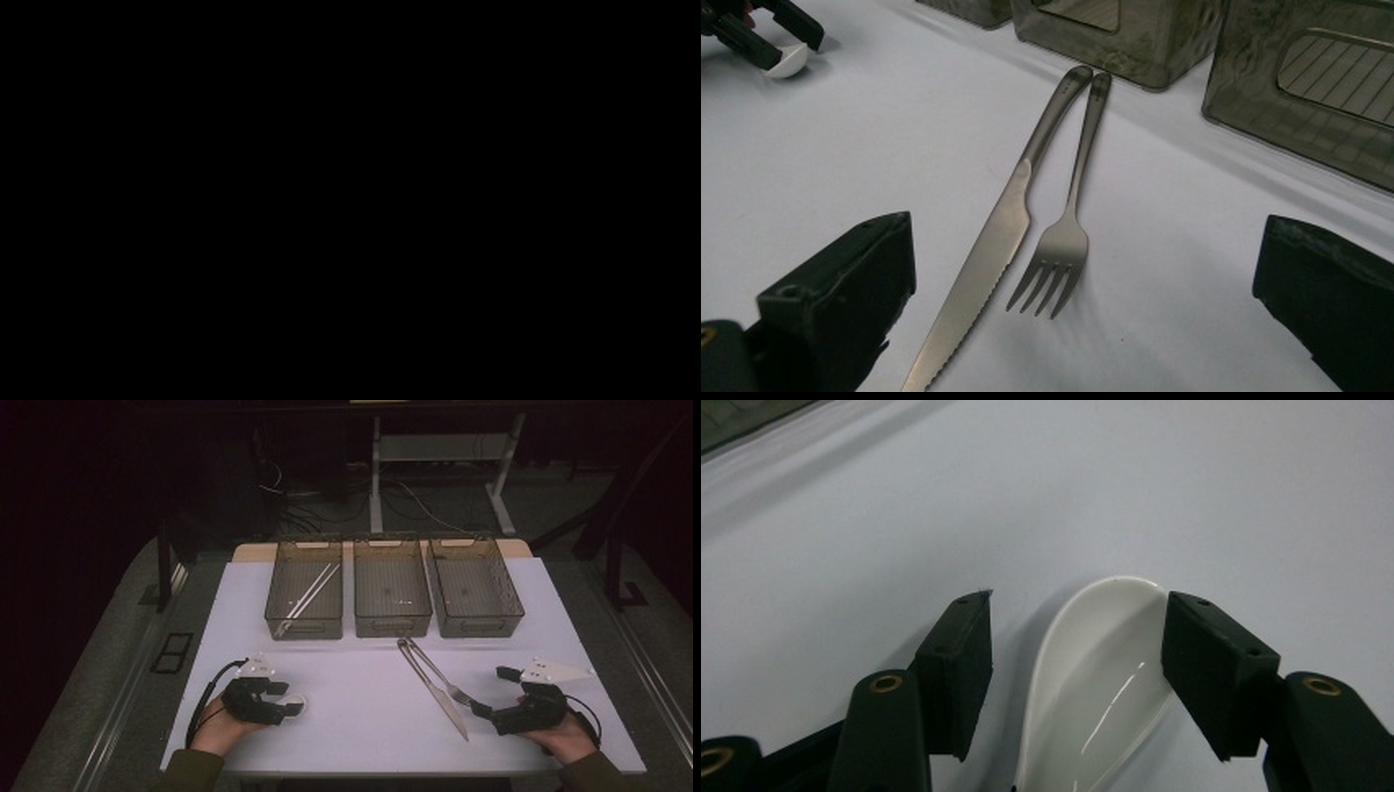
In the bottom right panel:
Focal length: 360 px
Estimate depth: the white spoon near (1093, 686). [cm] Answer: Approx. 9.9 cm
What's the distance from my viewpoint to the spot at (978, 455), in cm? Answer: Approx. 14.8 cm
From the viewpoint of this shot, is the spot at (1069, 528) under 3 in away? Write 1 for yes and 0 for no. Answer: 0
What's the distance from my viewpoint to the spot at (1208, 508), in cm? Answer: Approx. 15.7 cm
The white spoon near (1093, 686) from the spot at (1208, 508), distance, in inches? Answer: Approx. 4.1 in
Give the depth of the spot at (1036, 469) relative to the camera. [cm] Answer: Approx. 15.0 cm
